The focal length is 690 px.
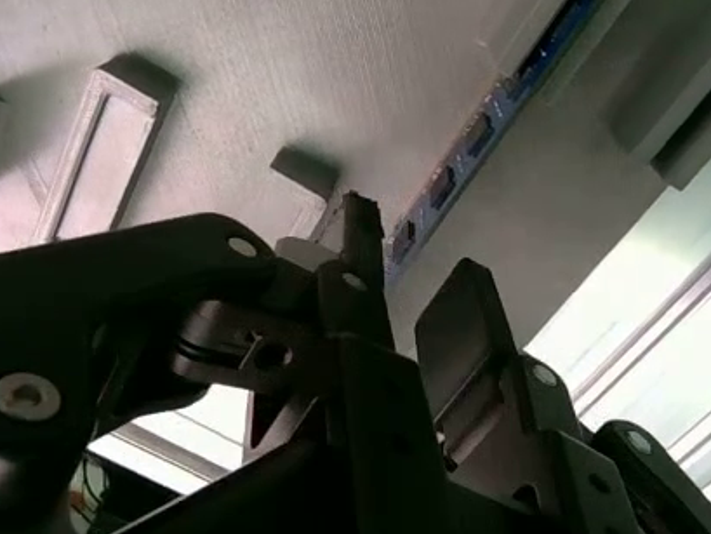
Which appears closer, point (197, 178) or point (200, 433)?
point (197, 178)

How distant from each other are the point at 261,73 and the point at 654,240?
0.115 m

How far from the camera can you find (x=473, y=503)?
0.088 meters

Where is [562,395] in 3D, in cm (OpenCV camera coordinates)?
(3.8, 2.3, 12.4)

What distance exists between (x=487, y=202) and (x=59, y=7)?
117 millimetres

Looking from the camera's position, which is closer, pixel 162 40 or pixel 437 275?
pixel 162 40

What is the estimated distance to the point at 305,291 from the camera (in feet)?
0.381

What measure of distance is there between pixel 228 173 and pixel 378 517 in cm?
13.2

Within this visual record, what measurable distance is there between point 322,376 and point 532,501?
3.5cm

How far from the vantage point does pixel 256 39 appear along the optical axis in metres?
0.171

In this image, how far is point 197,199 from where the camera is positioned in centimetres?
19.2

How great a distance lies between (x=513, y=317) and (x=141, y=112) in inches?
4.53

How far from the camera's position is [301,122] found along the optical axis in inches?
7.04

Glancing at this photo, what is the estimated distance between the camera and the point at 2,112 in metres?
0.186

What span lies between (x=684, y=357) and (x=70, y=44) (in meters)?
0.193

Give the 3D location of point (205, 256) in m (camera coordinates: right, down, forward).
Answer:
(-0.023, -0.002, 0.108)

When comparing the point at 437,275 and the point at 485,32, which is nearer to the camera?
the point at 485,32

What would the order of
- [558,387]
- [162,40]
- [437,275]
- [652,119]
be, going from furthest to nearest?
1. [437,275]
2. [162,40]
3. [652,119]
4. [558,387]

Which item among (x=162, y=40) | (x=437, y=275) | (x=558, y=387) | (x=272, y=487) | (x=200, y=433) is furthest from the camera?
(x=200, y=433)

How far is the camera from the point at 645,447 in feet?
0.388

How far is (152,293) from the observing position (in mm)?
95

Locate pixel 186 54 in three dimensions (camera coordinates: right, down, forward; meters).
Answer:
(-0.042, -0.052, 0.174)

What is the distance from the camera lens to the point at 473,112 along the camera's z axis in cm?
17.3
